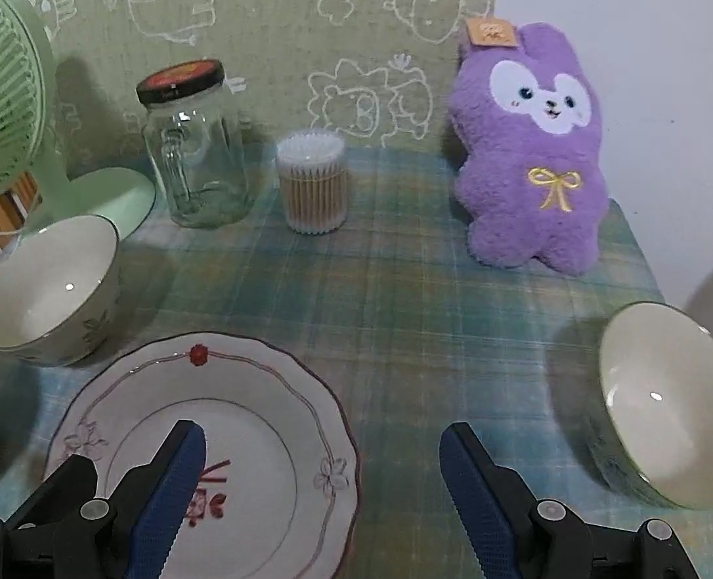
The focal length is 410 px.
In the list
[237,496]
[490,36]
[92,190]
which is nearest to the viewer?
[237,496]

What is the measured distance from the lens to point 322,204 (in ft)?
1.033

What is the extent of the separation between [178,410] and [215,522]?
73mm

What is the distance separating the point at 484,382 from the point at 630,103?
0.341 meters

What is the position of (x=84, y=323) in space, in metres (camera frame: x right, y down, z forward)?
(-0.161, 0.017, 0.201)

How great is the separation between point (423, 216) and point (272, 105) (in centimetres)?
19.5

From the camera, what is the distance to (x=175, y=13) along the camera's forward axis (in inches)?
12.03

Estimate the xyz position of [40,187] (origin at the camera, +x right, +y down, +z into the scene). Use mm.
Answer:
(-309, -111, 303)

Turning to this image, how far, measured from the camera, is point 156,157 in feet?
0.914

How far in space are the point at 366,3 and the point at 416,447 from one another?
1.179 ft

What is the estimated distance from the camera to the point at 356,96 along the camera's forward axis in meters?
0.374

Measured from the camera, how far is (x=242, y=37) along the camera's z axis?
32.9 centimetres

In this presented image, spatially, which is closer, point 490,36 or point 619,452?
point 619,452

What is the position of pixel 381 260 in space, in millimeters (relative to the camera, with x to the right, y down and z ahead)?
(20, -23, 313)

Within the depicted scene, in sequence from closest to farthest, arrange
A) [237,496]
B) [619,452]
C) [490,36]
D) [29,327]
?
1. [619,452]
2. [237,496]
3. [29,327]
4. [490,36]

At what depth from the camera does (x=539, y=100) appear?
0.857ft

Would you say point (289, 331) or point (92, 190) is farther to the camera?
point (92, 190)

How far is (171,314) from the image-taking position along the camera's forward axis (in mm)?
277

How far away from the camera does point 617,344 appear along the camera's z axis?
7.29 inches

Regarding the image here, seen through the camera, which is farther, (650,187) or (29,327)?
(650,187)

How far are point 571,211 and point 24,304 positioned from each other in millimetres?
422

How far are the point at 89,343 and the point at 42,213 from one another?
24.7 centimetres

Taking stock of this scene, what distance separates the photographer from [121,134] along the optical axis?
1.354ft
